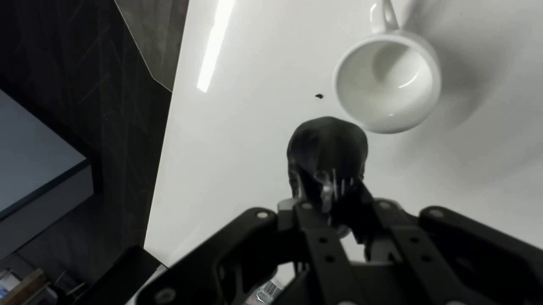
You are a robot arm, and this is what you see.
(1) distance camera the spot at pixel <204, 190>
Solution: 44.1 cm
(2) The spot at pixel <18, 110> and the spot at pixel <68, 87>: distance?
Solution: 63.5 cm
(3) depth of the spot at pixel <283, 26>
Solution: 24.5 cm
(4) I want the one farther from the camera, the spot at pixel <18, 110> or the spot at pixel <385, 70>.
Solution: the spot at pixel <18, 110>
